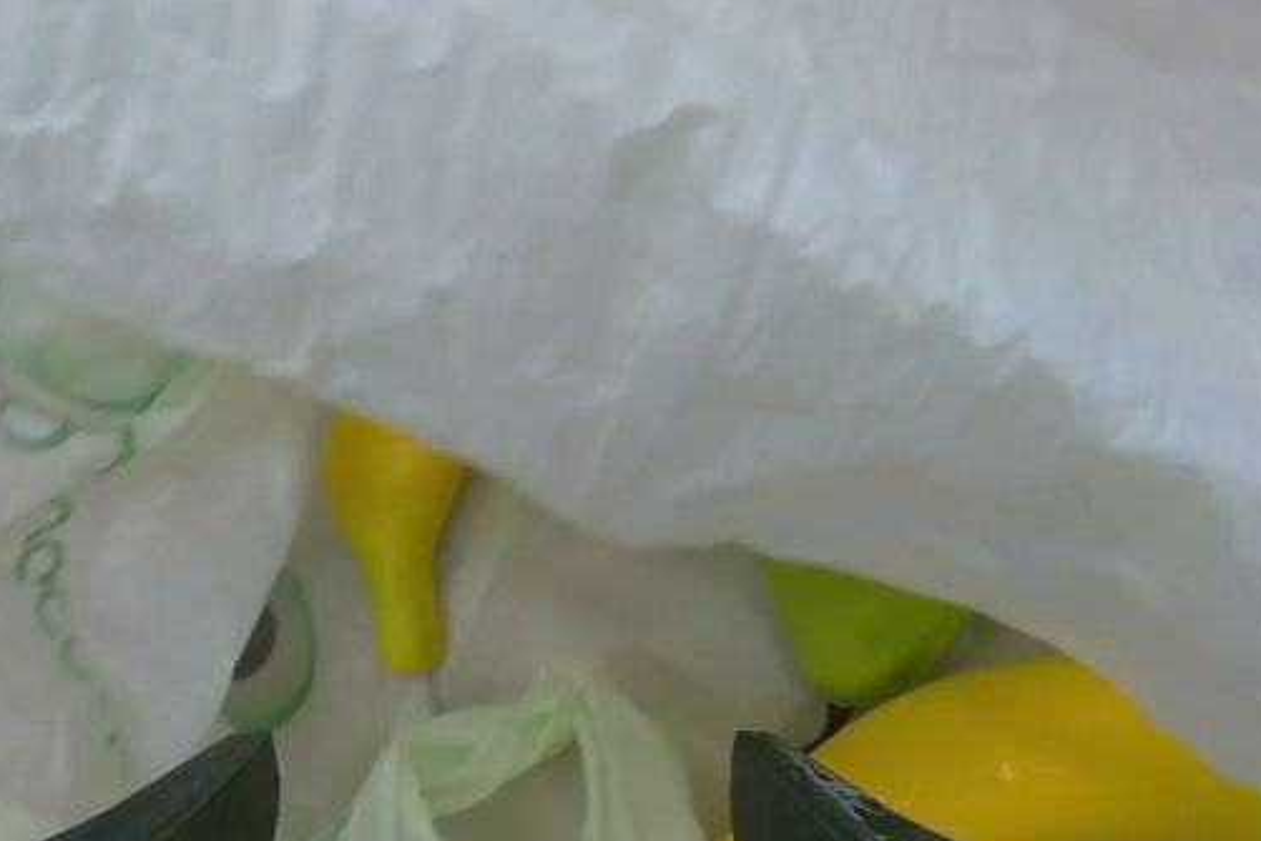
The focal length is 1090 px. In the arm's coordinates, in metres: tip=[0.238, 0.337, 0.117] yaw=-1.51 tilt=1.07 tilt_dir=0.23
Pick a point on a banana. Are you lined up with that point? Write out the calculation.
Banana: pixel (1036, 761)
Going straight down, the gripper lands at: (610, 787)
Offset right in the picture: about 0.077 m
Offset up in the picture: about 0.003 m
Picture right, in the arm's axes = (cos(yaw), sin(yaw)) = (cos(-1.51), sin(-1.51)) = (0.061, -0.998)
Picture up, in the arm's axes = (-sin(yaw), cos(yaw)) = (0.998, 0.061)
Move = offset right * picture right + offset up * picture up = 0.077 * (0.061, -0.998) + 0.003 * (0.998, 0.061) = (0.008, -0.077) m
Goal = tip + move = (0.238, 0.337) + (0.008, -0.077) = (0.246, 0.260) m
Length of the move = sqrt(0.008^2 + (-0.077)^2) = 0.077 m
Lined up (within 0.02 m)? 0.077 >= 0.02, so no
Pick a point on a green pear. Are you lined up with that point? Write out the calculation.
Green pear: pixel (860, 631)
Going straight down, the gripper lands at: (610, 787)
Offset right in the picture: about 0.050 m
Offset up in the picture: about 0.029 m
Picture right, in the arm's axes = (cos(yaw), sin(yaw)) = (cos(-1.51), sin(-1.51)) = (0.061, -0.998)
Picture up, in the arm's axes = (-sin(yaw), cos(yaw)) = (0.998, 0.061)
Move = offset right * picture right + offset up * picture up = 0.050 * (0.061, -0.998) + 0.029 * (0.998, 0.061) = (0.032, -0.048) m
Goal = tip + move = (0.238, 0.337) + (0.032, -0.048) = (0.270, 0.289) m
Length of the move = sqrt(0.032^2 + (-0.048)^2) = 0.058 m
Lined up (within 0.02 m)? 0.058 >= 0.02, so no
